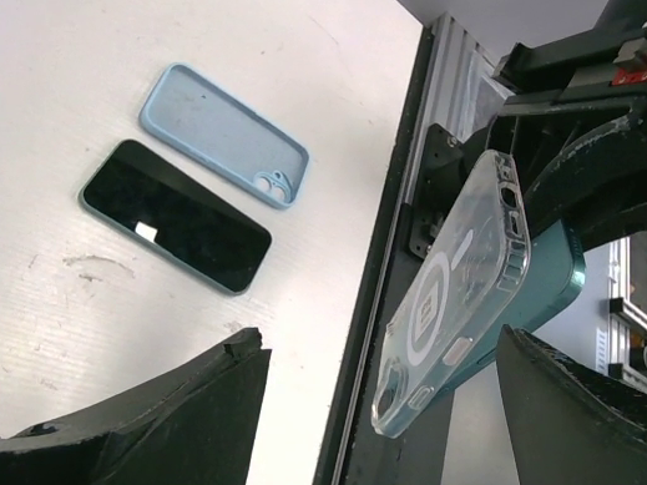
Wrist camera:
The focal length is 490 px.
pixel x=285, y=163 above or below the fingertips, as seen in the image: above
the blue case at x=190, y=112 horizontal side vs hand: left
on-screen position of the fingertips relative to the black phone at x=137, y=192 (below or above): below
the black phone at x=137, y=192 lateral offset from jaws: 7.8 in to the left
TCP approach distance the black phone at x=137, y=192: 8.4 in
